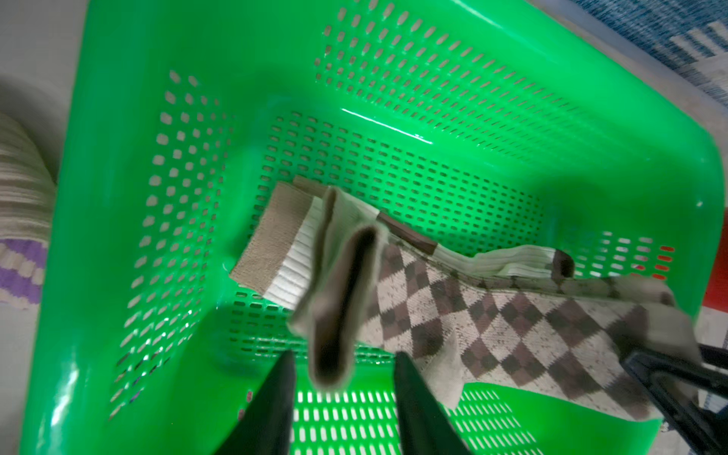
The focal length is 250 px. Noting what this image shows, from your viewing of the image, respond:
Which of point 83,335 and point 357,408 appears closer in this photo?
point 83,335

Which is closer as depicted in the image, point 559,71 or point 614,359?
point 559,71

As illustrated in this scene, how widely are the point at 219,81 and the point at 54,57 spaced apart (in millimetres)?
102

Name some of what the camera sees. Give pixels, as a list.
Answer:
- blurred argyle cuff (339, 299)

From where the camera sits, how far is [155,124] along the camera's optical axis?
88mm

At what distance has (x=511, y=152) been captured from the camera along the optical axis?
0.670 feet

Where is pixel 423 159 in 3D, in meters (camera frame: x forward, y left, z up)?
(0.207, -0.058, 0.047)

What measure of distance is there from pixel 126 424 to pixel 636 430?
333 millimetres

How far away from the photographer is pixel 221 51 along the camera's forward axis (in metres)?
0.108

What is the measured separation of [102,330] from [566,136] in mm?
259

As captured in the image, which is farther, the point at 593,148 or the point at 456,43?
the point at 593,148

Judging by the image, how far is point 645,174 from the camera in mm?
188

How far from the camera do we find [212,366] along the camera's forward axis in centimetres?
17.2

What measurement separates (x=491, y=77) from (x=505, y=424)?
25.3 cm

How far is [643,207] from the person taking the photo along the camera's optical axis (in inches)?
8.08

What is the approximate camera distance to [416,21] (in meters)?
0.112

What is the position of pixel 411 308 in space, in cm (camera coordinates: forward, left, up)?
(18.8, -4.4, -6.0)

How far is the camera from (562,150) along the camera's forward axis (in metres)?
0.189
